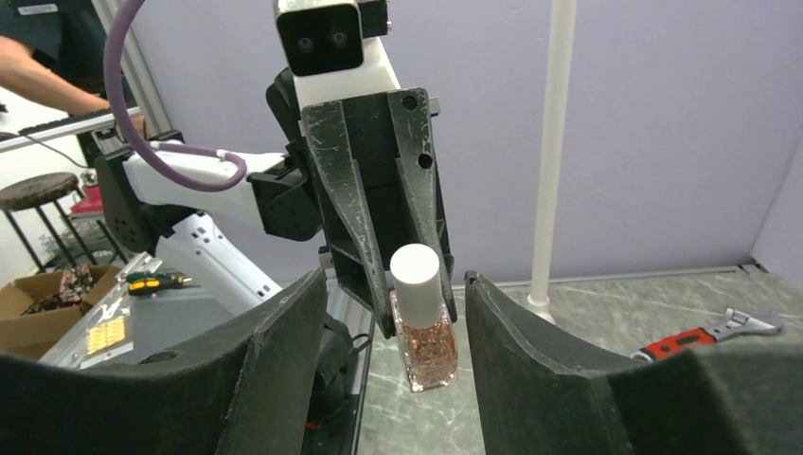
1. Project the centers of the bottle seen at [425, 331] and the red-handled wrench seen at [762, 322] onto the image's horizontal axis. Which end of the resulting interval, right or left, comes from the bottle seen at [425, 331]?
left
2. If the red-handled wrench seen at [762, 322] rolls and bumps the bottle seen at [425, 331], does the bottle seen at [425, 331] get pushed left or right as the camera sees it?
left
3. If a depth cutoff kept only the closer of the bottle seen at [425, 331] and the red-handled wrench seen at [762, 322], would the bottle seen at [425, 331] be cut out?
no
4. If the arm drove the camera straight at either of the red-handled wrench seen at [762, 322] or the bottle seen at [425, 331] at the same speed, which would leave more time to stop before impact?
the red-handled wrench
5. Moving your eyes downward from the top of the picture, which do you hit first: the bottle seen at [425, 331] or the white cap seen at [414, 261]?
the white cap
